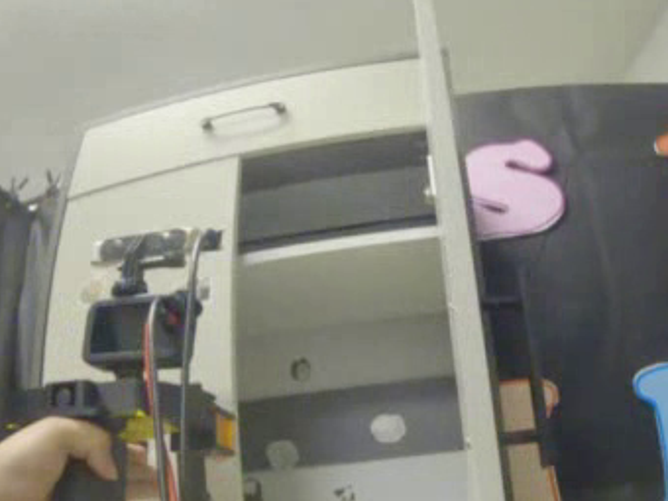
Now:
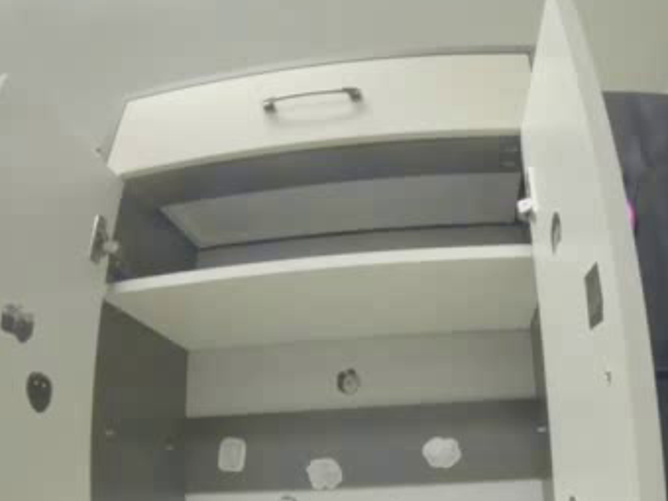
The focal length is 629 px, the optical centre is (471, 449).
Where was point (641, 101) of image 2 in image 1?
[570, 92]
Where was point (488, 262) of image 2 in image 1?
[396, 246]
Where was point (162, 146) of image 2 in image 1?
[115, 168]
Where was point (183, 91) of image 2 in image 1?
[133, 119]
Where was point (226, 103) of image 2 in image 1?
[170, 124]
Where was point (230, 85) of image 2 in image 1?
[175, 108]
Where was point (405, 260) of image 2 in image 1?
[327, 250]
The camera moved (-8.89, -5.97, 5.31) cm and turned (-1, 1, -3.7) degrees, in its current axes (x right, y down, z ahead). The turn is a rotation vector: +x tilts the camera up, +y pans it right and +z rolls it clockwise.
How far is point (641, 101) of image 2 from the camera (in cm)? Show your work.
In image 1: (570, 92)
Lens distortion: too large to triangulate
Depth ≈ 95.3 cm
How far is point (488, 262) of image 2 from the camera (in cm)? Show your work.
In image 1: (396, 246)
Lens distortion: too large to triangulate
Depth ≈ 60.3 cm
